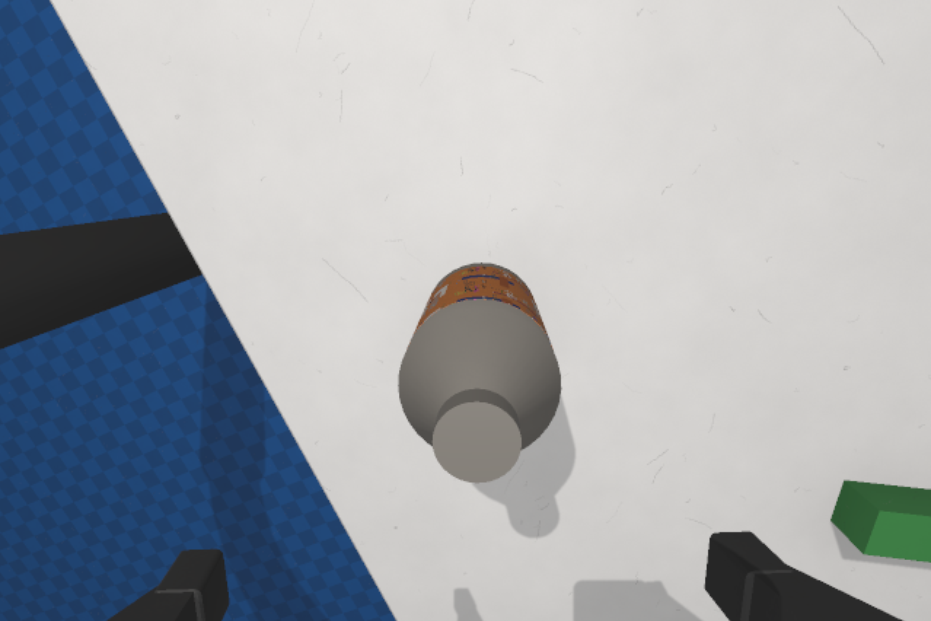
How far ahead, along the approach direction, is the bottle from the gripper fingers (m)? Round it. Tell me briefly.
0.10 metres.

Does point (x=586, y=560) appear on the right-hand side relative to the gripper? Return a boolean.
true

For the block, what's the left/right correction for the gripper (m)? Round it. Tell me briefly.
Just about 0.26 metres right.

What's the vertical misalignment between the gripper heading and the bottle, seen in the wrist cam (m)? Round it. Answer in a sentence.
The bottle is 0.02 metres up.

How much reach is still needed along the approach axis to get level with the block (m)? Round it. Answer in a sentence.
The block is 0.20 metres ahead.

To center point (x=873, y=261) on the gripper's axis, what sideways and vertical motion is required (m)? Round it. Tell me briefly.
About 0.25 metres right and 0.05 metres up.

